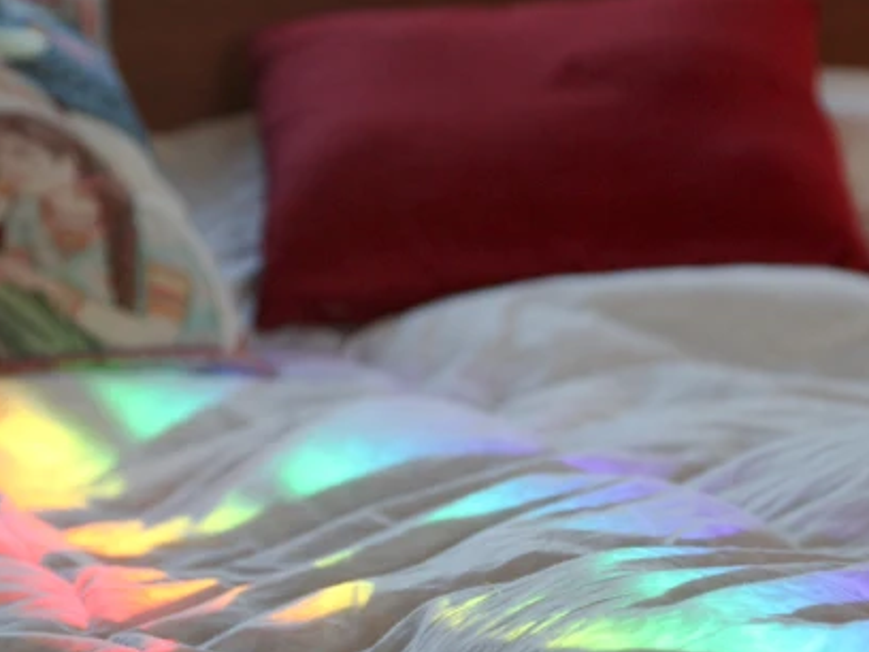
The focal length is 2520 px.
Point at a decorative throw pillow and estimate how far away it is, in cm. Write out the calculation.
Location: (544, 145)
Edges: (271, 171), (825, 120)
Apparent size = sqrt((825 - 271)^2 + (171 - 120)^2) = 556 px
Physical size ≈ 42.0 cm
Distance from the camera = focal length * physical size / apparent size = 2520 * 42.0 / 556 = 190.4 cm
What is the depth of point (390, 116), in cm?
190.9
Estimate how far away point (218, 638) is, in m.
1.283
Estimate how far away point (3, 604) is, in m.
1.287
